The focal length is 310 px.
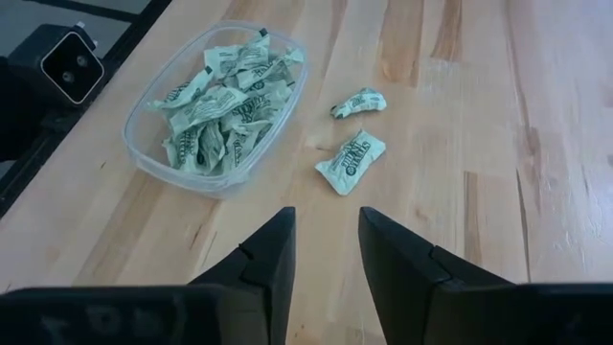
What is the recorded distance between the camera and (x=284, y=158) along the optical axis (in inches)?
9.78

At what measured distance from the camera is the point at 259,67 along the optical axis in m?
0.24

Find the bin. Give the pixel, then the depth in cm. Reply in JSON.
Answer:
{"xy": [144, 157], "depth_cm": 22.8}

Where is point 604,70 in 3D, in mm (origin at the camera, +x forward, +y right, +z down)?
(320, 311, -104)

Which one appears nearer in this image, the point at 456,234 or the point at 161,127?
the point at 456,234

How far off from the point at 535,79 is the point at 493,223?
178 mm

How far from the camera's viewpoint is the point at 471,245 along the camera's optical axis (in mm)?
221

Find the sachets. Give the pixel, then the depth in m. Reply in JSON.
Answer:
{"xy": [350, 160], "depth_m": 0.243}

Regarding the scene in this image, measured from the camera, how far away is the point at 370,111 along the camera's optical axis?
27.6 centimetres

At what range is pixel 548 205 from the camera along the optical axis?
0.24m

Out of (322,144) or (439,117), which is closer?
(322,144)

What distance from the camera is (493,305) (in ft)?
0.14

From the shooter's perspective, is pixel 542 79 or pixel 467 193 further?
pixel 542 79

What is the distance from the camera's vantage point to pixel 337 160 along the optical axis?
0.795ft

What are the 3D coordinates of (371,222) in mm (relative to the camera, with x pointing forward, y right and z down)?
(90, 20, 15)

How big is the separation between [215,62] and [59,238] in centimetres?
16.7

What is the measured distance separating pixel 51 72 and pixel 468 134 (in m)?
0.33

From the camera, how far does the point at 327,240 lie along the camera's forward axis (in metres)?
0.22

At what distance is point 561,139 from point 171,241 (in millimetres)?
332
